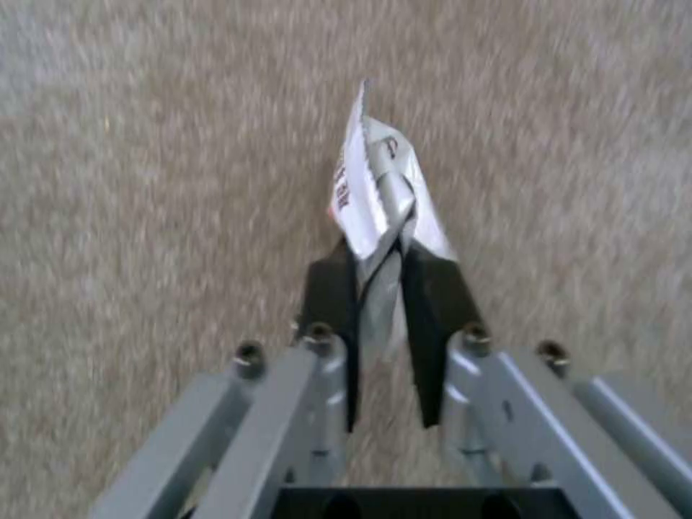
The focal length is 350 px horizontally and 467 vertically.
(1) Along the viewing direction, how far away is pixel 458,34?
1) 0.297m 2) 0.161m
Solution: 2)
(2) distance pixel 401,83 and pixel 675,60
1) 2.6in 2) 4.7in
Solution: 2)
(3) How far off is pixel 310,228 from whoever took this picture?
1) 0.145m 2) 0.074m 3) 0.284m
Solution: 1)
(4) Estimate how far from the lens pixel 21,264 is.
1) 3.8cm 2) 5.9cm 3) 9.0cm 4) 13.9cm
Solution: 4)
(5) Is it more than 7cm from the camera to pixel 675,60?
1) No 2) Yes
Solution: 2)
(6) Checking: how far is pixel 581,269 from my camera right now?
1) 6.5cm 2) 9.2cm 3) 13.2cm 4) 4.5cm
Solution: 3)
